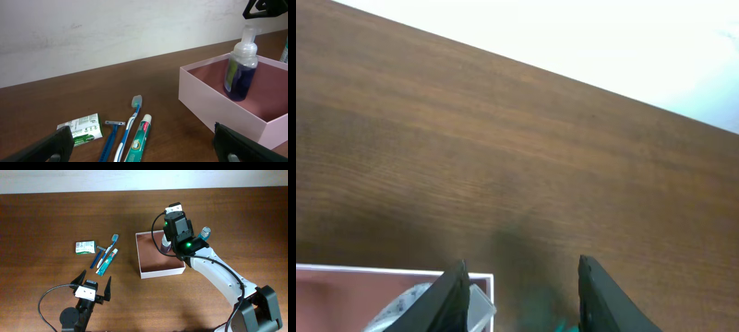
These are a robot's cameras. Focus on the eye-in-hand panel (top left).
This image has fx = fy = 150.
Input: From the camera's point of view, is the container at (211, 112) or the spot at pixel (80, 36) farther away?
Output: I'd go with the spot at pixel (80, 36).
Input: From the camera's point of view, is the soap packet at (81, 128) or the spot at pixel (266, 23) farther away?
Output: I'd go with the spot at pixel (266, 23).
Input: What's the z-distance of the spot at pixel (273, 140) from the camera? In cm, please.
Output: That's 22.1 cm.
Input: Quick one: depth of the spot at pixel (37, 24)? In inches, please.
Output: Approximately 18.8 in.
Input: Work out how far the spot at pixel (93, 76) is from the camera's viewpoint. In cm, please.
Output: Roughly 54.4 cm.
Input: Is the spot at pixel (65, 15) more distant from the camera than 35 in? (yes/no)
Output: no
